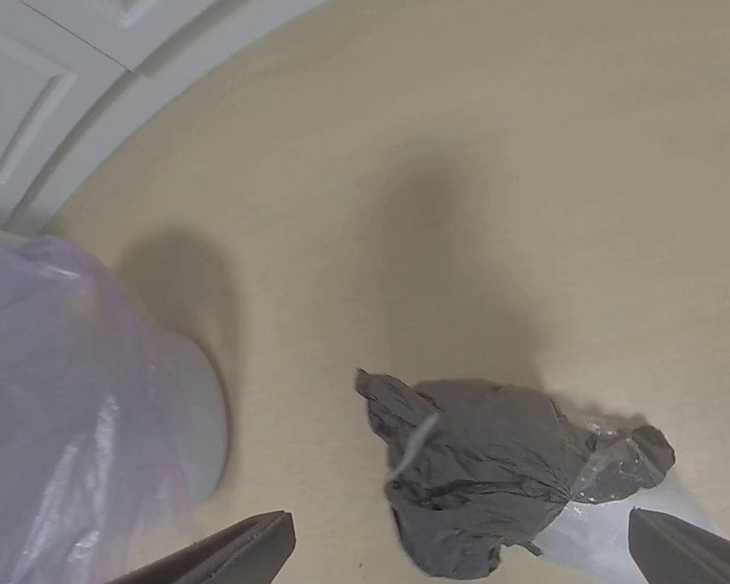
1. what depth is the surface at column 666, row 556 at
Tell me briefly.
Roughly 0.051m from the viewpoint.
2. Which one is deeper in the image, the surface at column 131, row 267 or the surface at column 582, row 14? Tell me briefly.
I think the surface at column 131, row 267.
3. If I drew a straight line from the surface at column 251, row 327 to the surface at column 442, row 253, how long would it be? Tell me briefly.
About 0.185m.
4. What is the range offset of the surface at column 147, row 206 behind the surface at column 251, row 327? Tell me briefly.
About 0.130m.
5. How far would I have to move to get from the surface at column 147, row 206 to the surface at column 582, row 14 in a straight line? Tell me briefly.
My estimate is 0.532m.
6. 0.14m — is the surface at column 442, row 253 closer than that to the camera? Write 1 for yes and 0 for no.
0
